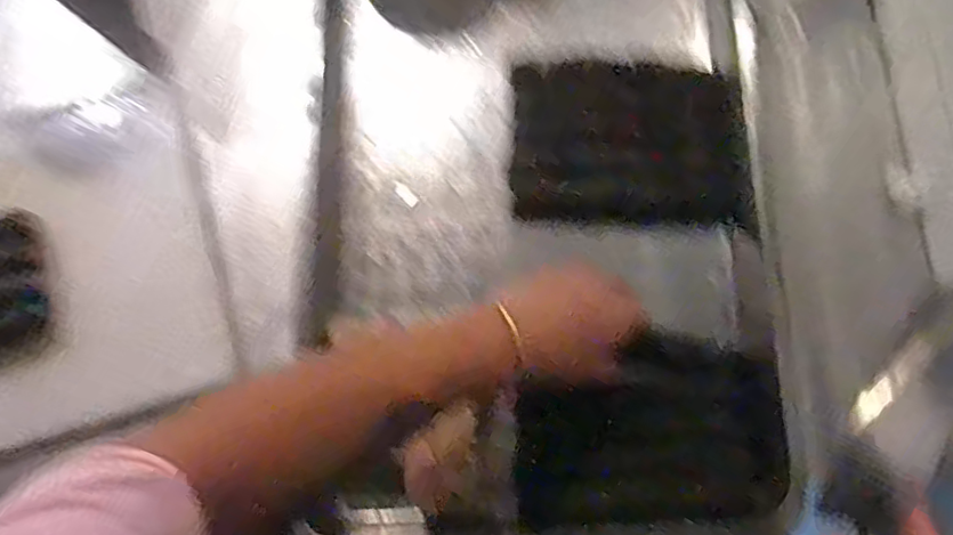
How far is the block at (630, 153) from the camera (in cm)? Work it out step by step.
Edge pixels: (510, 143), (747, 143)
True size ≈ 21.2 cm
Apparent size = 747 - 510 = 237 px
Focal length ≈ 670 px
Distance from the camera = focal length · true size / apparent size = 670 · 21.2 / 237 = 59.9 cm
